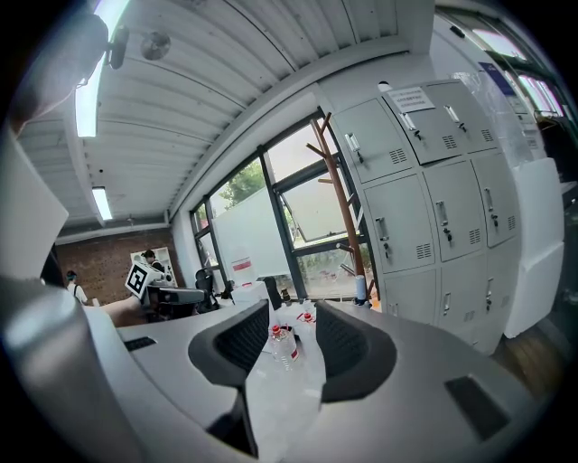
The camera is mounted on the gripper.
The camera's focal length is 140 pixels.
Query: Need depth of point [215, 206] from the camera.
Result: about 266 cm
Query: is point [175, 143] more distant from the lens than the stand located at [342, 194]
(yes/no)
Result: yes
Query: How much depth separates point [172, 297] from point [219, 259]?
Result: about 237 cm
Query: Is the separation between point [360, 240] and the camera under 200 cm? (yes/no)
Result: yes
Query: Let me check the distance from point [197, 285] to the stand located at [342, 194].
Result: about 252 cm
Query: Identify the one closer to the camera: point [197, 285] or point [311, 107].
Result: point [311, 107]
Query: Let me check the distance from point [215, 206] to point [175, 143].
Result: about 144 cm
